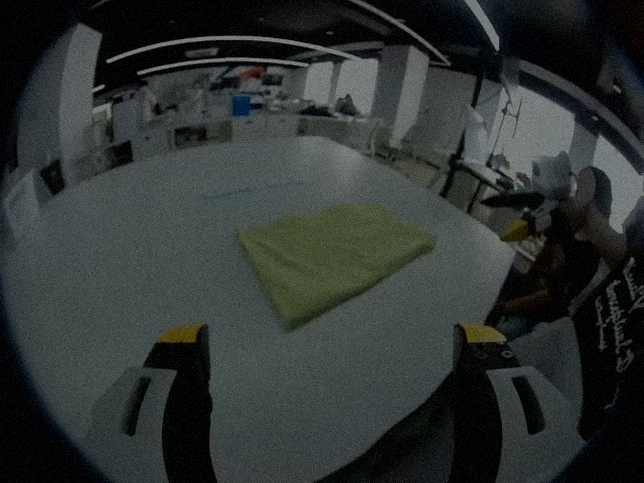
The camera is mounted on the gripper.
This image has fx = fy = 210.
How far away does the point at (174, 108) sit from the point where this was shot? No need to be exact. about 3188 mm
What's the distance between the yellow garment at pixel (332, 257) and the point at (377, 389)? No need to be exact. about 223 mm
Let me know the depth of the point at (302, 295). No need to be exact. about 288 mm
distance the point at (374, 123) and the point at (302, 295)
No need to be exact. about 2667 mm
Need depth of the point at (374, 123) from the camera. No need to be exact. about 2391 mm
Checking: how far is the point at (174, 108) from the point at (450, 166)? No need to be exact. about 5351 mm
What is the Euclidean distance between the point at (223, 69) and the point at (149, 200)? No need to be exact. about 6694 mm
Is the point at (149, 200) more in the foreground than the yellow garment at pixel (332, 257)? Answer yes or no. no
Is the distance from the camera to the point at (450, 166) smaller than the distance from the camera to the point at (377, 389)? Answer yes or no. no
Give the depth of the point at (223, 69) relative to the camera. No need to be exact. about 4244 mm
